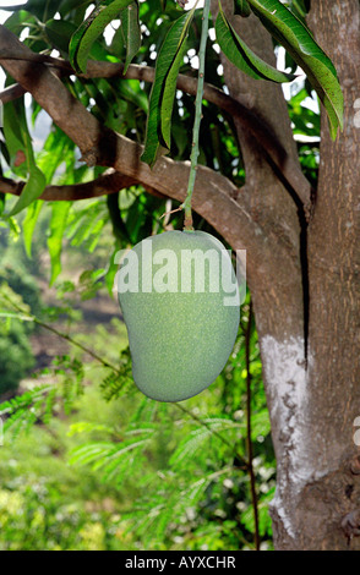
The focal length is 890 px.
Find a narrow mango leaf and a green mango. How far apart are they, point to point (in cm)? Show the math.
Narrow mango leaf: at (165, 89), depth ≈ 66.2 cm
Green mango: at (179, 312), depth ≈ 61.4 cm
Difference across the image ≈ 16.5 cm
Depth difference = 66.2 - 61.4 = 4.8 cm
Total distance = √(difference across the image² + depth difference²) = √(16.5² + 4.8²) = 17.2 cm
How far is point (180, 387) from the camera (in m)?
0.626
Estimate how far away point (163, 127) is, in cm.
66.4
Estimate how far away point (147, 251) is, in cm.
62.9
